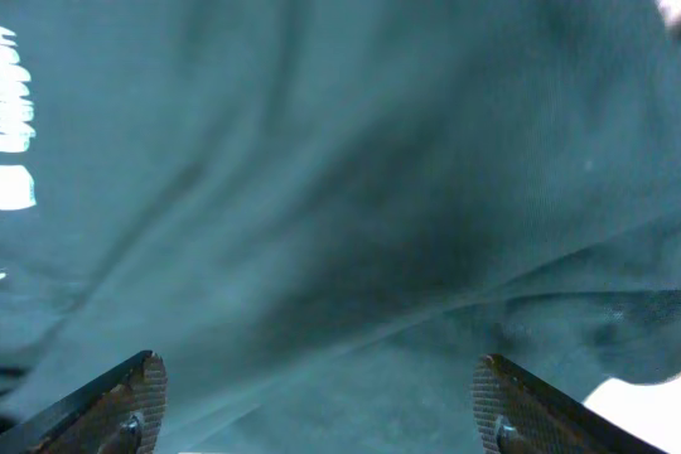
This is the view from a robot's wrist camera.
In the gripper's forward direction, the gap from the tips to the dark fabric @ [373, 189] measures 4.5 in.
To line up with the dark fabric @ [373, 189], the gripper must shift right.
